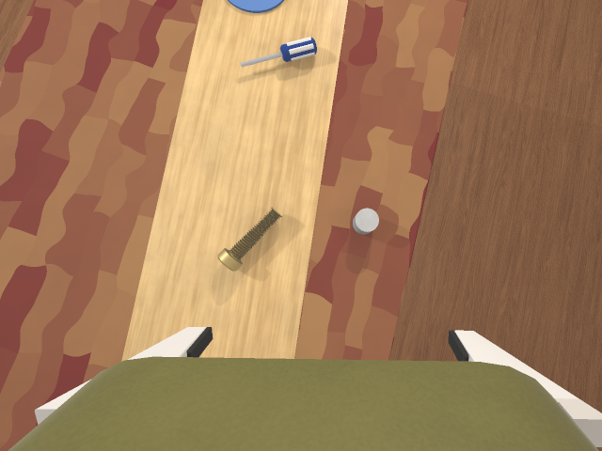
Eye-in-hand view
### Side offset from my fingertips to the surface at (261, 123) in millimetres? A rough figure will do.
Close to 119 millimetres left.

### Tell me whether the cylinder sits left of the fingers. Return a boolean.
false

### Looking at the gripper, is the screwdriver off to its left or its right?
Left, judging by the image.

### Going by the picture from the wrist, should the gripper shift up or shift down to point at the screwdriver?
Head up to aim at the screwdriver.

